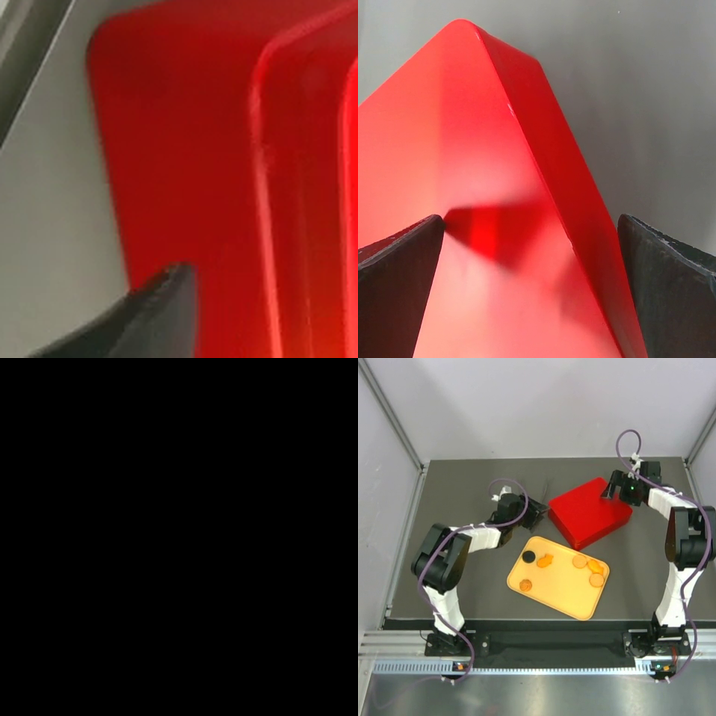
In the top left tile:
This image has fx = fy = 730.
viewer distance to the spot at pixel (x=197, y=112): 0.18 m
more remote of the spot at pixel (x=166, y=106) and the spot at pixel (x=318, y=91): the spot at pixel (x=166, y=106)
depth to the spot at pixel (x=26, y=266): 0.20 m
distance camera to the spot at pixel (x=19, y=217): 0.19 m
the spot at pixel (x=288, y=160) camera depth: 0.17 m
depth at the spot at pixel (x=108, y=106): 0.20 m
